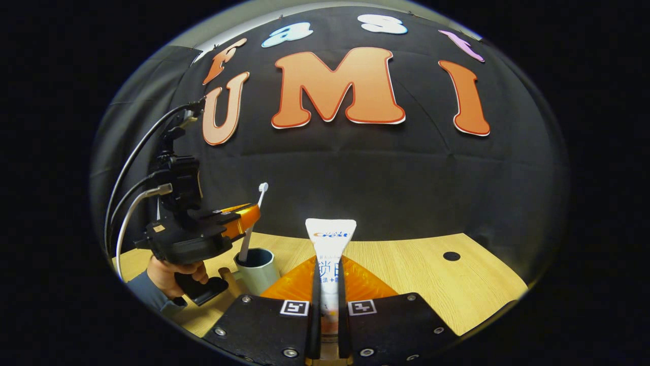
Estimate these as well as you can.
Operator: closer to camera: the spot at (394,187) or the pale grey-green cup at (259,272)?
A. the pale grey-green cup at (259,272) B. the spot at (394,187)
Robot: A.
Operator: Would you say the light wooden desktop at (406,269) or the spot at (357,198) is farther from the camera?
A. the spot at (357,198) B. the light wooden desktop at (406,269)
Robot: A.
Operator: Would you say the spot at (302,186) lies more than 210 mm from where the camera is?
A. Yes B. No
Robot: A.
Operator: Of the spot at (357,299) and the spot at (317,209), which lies nearer to the camera?
A. the spot at (317,209) B. the spot at (357,299)
Robot: B.
Operator: I need to know which is nearer the camera, the spot at (247,203) or the spot at (330,188).
A. the spot at (330,188) B. the spot at (247,203)
Robot: A.
Operator: How far is it from the light wooden desktop at (406,269) over to the pale grey-green cup at (259,272)?
A. 194 mm B. 299 mm C. 461 mm
Robot: B.
Operator: How much distance lies between the spot at (357,198) and the spot at (357,299), point to point?
A. 239 mm B. 358 mm C. 538 mm
Robot: B.
